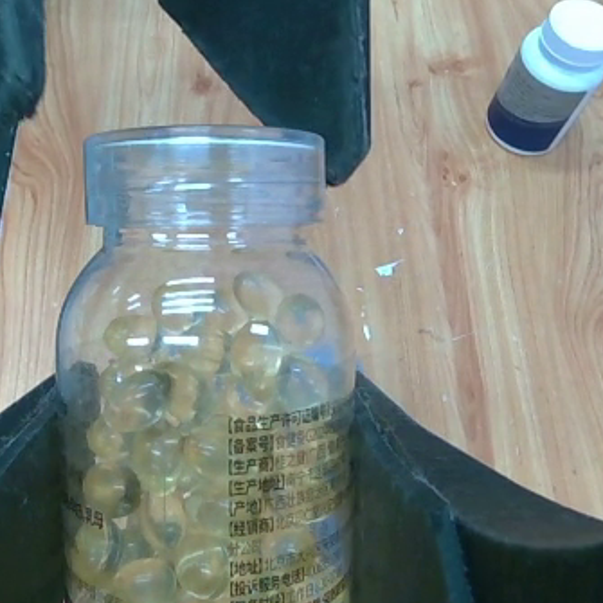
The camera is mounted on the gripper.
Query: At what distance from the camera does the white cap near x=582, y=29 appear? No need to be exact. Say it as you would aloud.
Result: Three hundred seventy-five millimetres
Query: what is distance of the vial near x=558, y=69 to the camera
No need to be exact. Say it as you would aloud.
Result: Three hundred eighty-seven millimetres
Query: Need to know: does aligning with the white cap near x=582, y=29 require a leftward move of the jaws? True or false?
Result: False
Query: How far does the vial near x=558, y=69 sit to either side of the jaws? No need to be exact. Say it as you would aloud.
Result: One hundred eighty-two millimetres right
